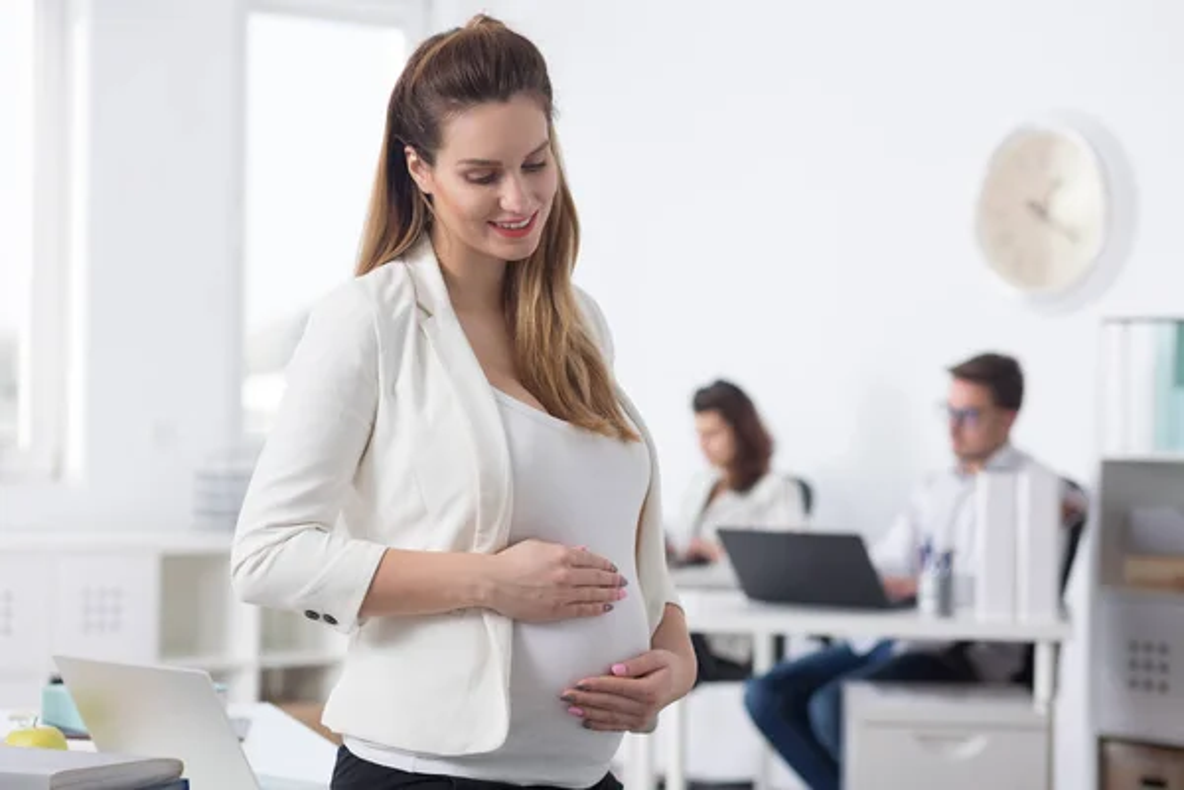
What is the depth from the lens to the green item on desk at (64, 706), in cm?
385.5
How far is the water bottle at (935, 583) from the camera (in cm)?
631.3
